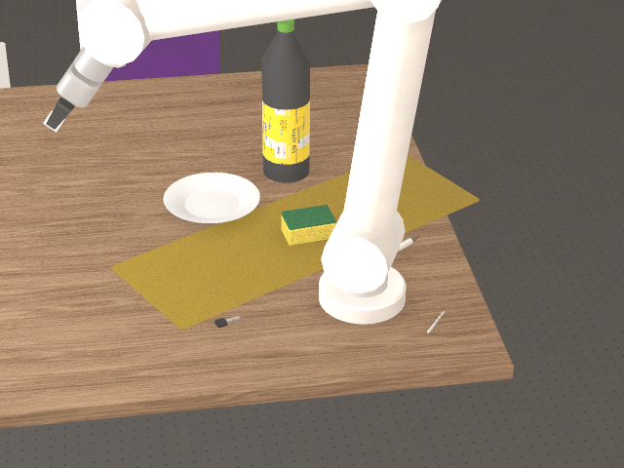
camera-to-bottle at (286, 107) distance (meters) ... 2.61
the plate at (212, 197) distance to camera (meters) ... 2.64
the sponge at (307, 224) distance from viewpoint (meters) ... 2.50
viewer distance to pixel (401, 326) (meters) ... 2.32
